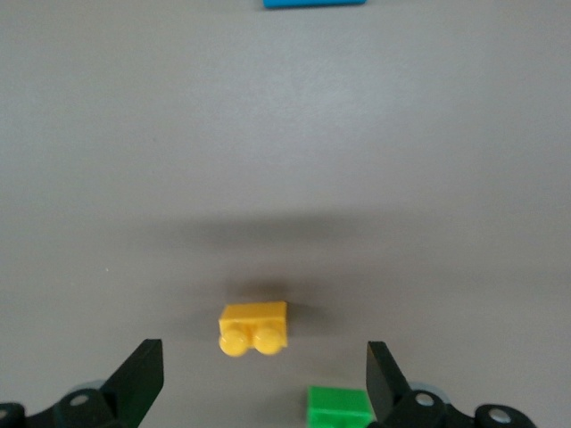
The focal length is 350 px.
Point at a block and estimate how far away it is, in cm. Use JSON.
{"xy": [251, 325], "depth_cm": 32.2}
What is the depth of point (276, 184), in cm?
34.0
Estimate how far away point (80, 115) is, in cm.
33.0
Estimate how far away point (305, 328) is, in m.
0.366
